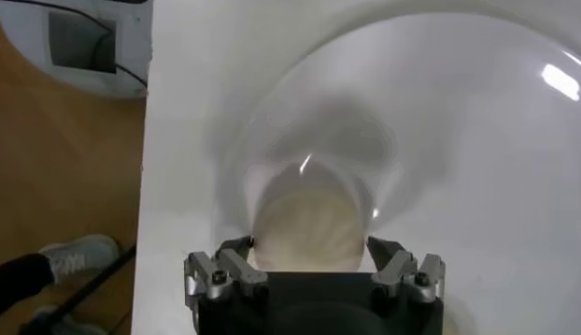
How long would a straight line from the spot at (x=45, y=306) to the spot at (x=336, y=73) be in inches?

50.5 inches

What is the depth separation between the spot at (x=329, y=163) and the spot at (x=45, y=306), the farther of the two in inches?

31.0 inches

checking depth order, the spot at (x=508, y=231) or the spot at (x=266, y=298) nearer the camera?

the spot at (x=266, y=298)

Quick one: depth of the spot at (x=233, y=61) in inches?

9.3 inches

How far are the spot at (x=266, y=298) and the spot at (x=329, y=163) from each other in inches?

4.6 inches

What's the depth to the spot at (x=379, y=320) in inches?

4.9 inches

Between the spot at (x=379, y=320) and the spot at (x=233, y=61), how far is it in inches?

7.9 inches

